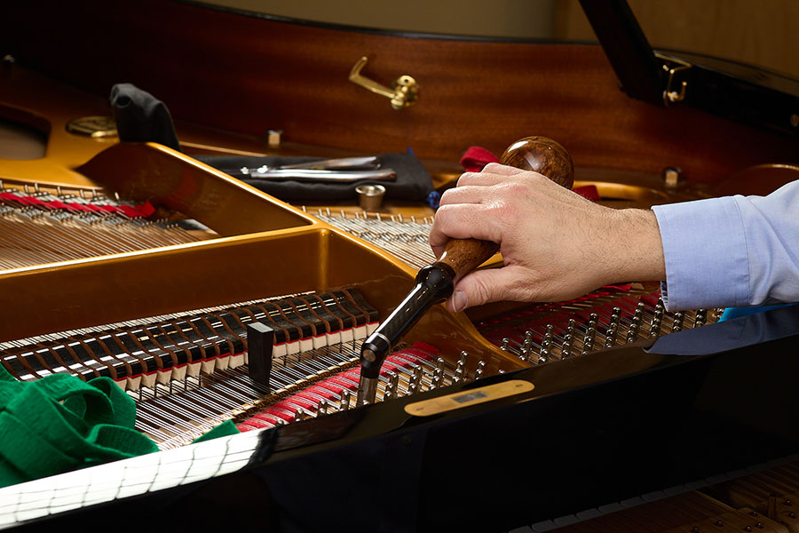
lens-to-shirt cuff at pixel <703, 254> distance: 1.18 m
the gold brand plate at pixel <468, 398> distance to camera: 0.95 m
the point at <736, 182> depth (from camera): 1.86 m
